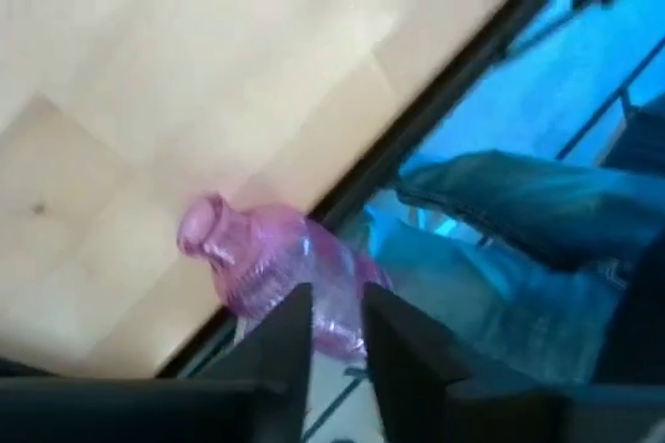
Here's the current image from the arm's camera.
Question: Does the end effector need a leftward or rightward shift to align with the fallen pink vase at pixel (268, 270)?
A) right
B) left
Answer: B

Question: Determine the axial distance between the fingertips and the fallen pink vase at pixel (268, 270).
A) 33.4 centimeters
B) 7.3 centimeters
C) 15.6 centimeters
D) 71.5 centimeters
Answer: B

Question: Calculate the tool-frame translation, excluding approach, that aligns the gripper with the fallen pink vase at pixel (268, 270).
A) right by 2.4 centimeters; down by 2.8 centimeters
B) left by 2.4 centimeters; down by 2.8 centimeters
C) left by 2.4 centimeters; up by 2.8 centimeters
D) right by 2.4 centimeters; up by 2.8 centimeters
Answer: B

